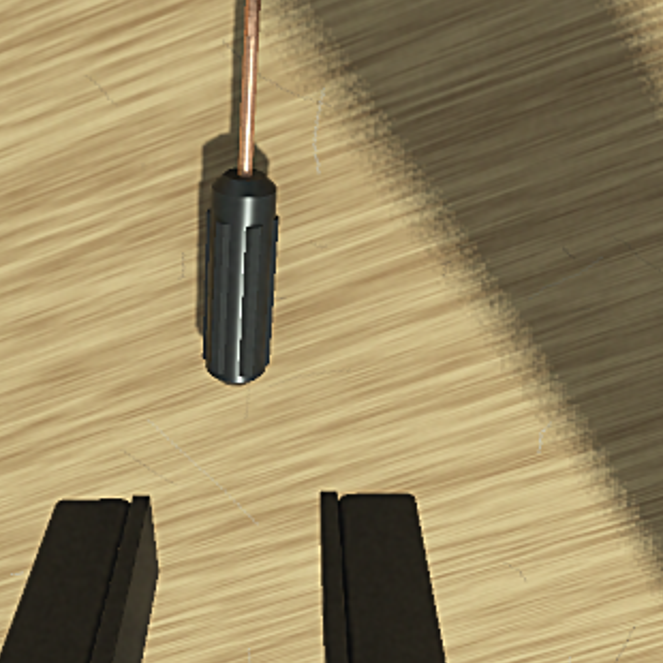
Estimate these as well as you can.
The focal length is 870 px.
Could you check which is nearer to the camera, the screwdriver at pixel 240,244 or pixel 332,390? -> the screwdriver at pixel 240,244
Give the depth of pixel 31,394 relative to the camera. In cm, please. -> 23.6 centimetres
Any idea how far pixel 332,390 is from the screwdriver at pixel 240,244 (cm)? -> 5.8 centimetres
